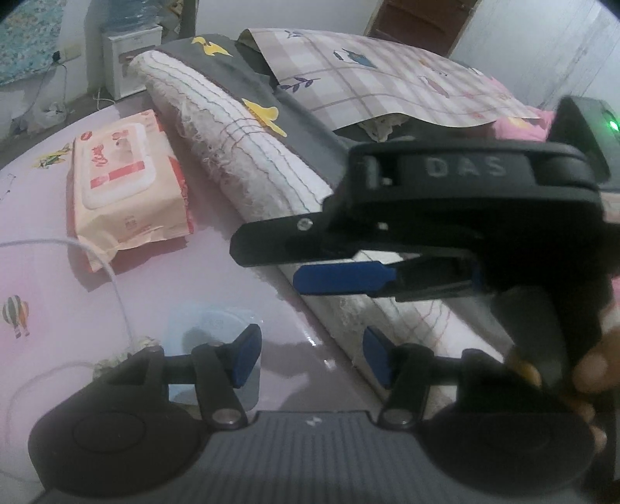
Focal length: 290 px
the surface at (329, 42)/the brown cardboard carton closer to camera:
Can't see any brown cardboard carton
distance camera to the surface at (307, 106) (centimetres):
32.8
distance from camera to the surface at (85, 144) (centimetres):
22.2
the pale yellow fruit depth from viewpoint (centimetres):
Not in this picture
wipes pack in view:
True
